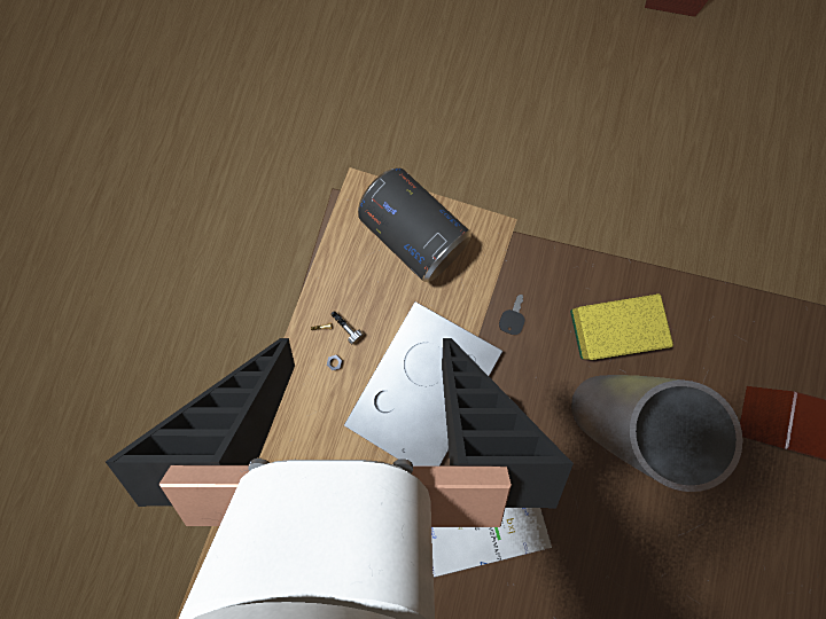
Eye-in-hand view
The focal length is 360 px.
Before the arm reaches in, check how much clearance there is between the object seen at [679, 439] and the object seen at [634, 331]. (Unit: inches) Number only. 0.7
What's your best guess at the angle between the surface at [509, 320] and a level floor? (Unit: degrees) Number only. 0
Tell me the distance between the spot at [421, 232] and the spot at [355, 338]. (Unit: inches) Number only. 5.6
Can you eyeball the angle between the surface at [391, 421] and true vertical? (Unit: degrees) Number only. 90
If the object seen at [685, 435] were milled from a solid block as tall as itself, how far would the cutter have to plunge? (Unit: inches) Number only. 5.0
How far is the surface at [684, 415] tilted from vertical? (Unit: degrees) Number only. 1
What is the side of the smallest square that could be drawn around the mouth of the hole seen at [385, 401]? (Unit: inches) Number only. 1.0
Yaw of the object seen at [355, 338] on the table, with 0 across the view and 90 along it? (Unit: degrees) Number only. 46
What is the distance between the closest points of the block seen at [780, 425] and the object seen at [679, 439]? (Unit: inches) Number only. 4.0
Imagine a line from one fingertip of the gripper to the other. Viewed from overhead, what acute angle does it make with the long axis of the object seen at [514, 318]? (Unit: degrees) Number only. 69
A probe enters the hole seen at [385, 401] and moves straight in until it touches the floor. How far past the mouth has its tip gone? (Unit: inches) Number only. 0.4
